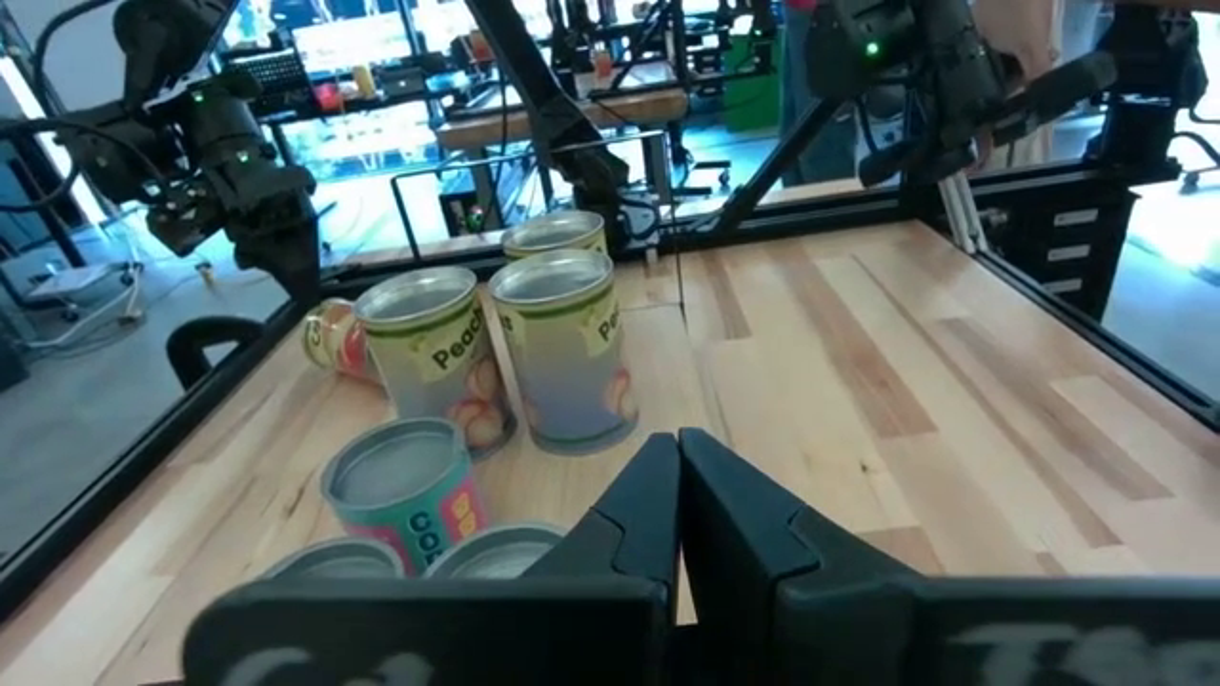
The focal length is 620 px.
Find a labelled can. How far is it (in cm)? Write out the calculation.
Position in the image: (553, 288)
Edges: (546, 254), (595, 450)
Size in pixels = √((595 − 546)² + (450 − 254)²) = 202 px
True size ≈ 11.5 cm
Distance from the camera = focal length × true size ÷ size in pixels = 620 × 11.5 ÷ 202 = 35.3 cm
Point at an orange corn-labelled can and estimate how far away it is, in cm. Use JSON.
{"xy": [336, 349], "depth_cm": 54.3}
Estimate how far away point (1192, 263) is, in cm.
223.6
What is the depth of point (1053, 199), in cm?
69.1
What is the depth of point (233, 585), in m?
0.36
